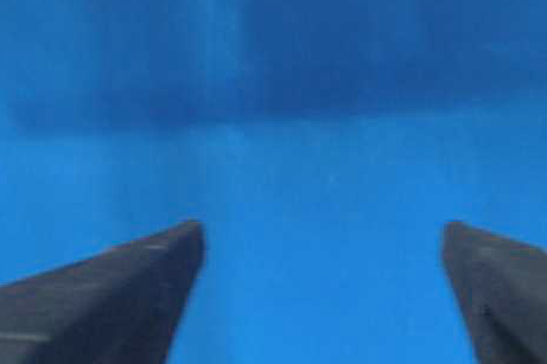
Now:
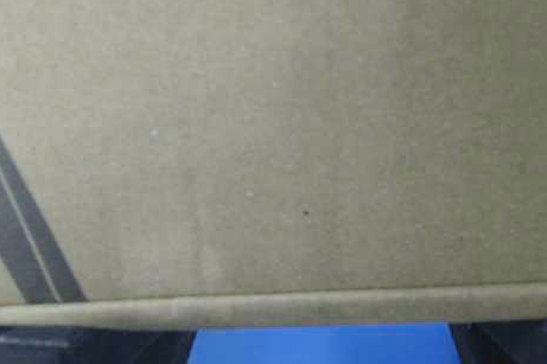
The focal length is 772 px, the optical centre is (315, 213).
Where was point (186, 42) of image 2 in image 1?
out of view
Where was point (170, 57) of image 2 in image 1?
out of view
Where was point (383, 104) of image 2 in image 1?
out of view
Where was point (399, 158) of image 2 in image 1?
out of view
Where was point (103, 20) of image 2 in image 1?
out of view
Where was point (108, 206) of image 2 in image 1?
out of view
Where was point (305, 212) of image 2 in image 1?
out of view
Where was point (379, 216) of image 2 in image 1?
out of view
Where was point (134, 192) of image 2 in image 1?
out of view
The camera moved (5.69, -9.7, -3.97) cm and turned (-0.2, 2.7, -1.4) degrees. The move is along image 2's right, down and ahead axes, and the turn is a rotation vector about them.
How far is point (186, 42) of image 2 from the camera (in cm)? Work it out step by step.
In image 1: out of view, so can't triangulate
Depth ≈ 8.5 cm
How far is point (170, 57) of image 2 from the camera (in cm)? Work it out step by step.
In image 1: out of view, so can't triangulate
Depth ≈ 8.6 cm
